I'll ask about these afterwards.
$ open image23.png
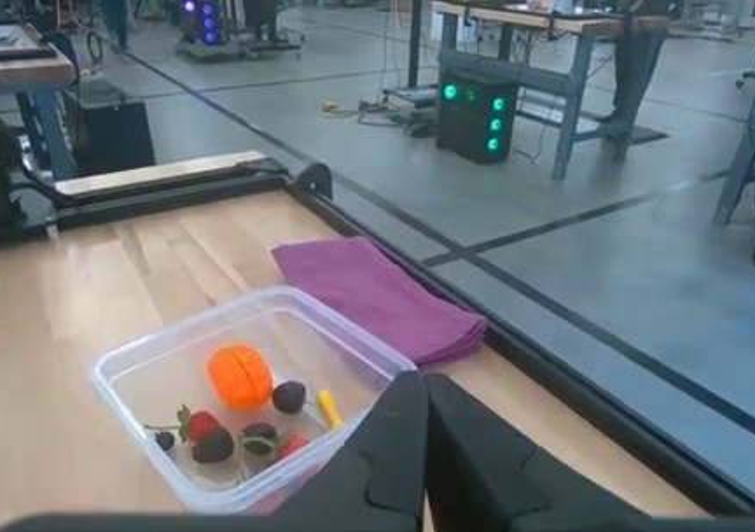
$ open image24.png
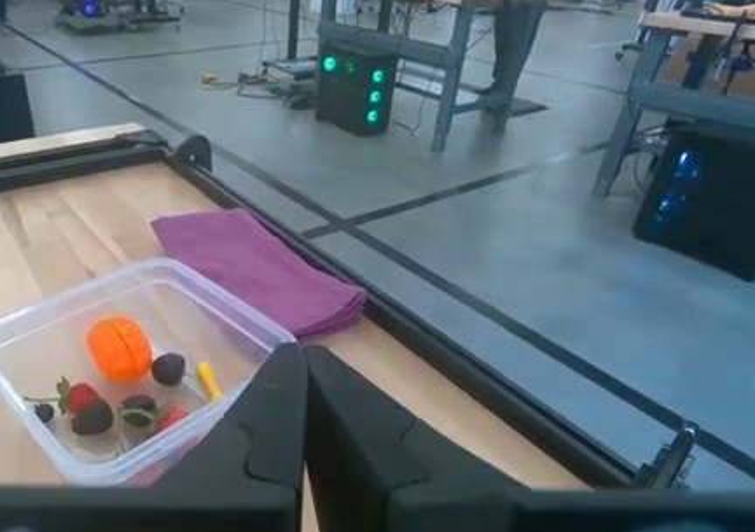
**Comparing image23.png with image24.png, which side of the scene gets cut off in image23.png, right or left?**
Right

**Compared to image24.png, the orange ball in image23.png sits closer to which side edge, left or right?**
Right

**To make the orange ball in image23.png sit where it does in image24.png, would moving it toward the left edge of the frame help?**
Yes

